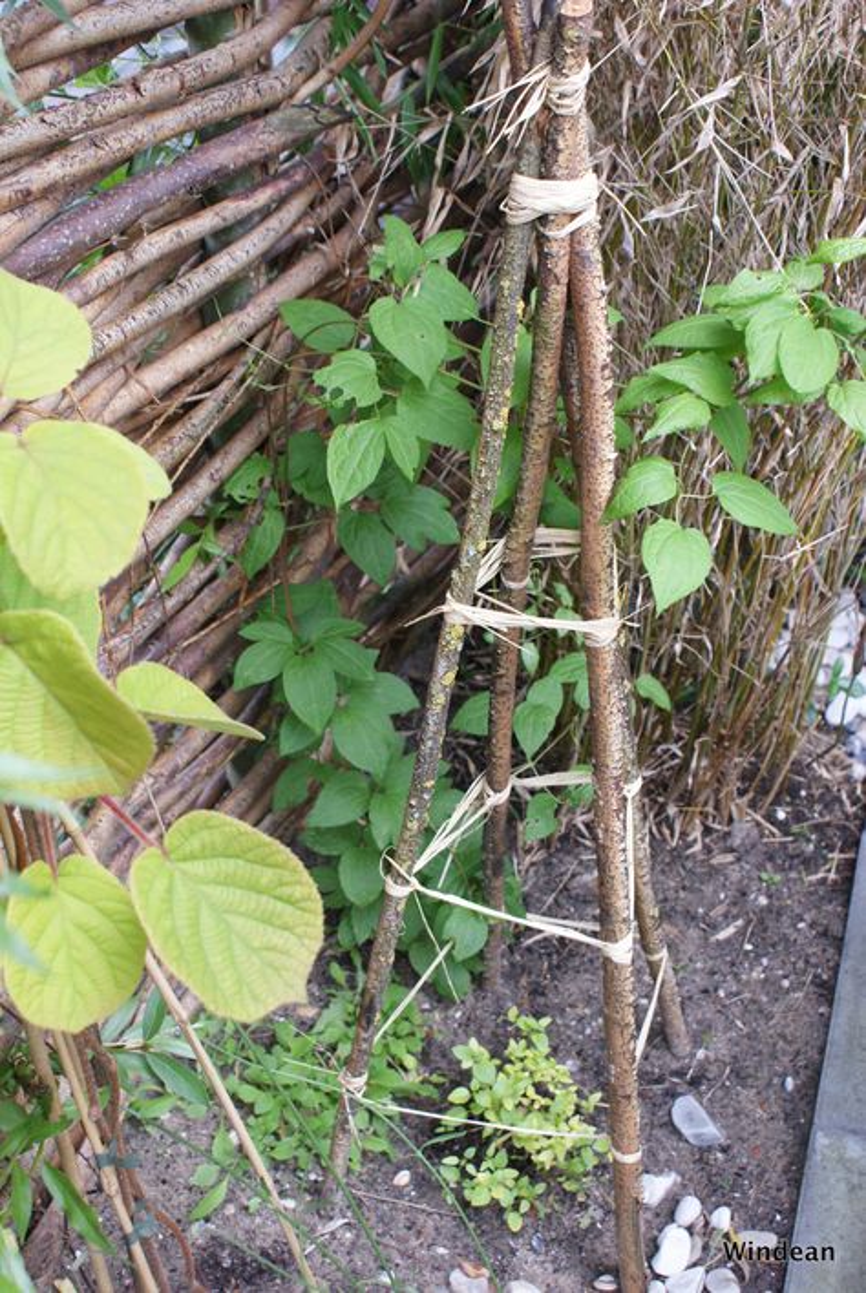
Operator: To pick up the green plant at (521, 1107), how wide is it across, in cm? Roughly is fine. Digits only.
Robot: 17
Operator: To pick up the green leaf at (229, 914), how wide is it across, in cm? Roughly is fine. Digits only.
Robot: 11
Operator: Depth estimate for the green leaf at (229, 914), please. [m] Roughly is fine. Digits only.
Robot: 1.27
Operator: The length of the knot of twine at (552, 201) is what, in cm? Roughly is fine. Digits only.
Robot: 8
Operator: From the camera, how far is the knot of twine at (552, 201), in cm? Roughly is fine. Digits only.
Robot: 158
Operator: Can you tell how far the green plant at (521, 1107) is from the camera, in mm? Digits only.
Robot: 2124
